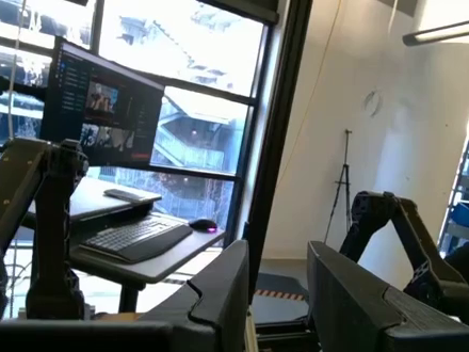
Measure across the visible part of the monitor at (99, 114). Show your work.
Real size ≈ 34.6 cm
Opposite edges: (90, 163), (110, 62)
Size in the image = √((110 - 90)² + (163 - 62)²) = 103 px
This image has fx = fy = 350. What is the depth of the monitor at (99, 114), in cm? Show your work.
Distance = focal length × real size / size in the image = 350 × 34.6 / 103 = 117.6 cm
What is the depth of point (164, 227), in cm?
130.1
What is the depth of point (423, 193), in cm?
357.7
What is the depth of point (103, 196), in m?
1.328
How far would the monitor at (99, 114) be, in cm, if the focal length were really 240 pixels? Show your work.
Distance = focal length × real size / size in the image = 240 × 34.6 / 103 = 80.6 cm
